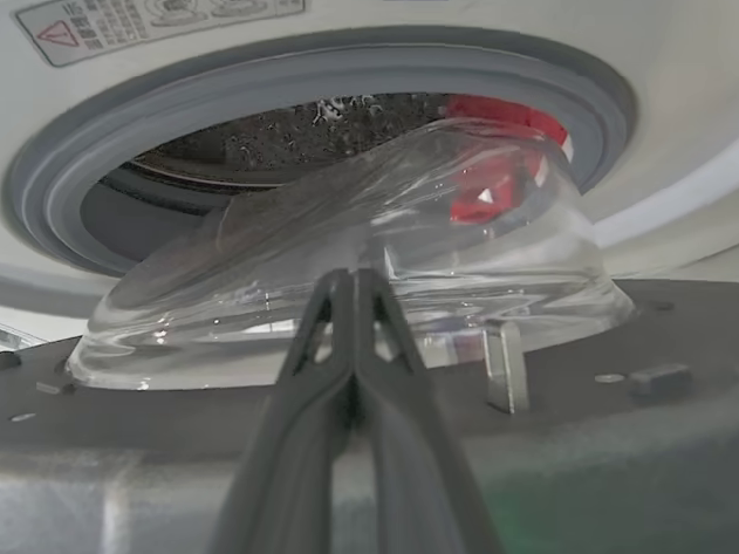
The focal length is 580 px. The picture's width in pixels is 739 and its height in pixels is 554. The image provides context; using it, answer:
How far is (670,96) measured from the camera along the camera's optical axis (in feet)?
0.74

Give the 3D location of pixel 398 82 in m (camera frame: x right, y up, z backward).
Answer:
(0.009, 0.064, -0.188)

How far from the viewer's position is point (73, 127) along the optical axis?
19.6 cm

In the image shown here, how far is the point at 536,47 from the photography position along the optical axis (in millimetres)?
186

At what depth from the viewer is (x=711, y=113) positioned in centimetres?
23.8

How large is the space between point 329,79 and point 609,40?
8.9 cm

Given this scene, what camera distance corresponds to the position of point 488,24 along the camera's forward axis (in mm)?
172

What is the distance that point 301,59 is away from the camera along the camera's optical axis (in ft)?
0.58

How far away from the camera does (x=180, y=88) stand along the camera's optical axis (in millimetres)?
181

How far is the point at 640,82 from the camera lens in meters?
0.21

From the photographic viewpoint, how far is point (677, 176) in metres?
0.30

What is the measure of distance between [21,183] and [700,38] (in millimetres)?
255

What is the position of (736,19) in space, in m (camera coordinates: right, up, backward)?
(0.110, 0.078, -0.177)

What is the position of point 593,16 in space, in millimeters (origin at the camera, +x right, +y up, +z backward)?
(66, 77, -173)
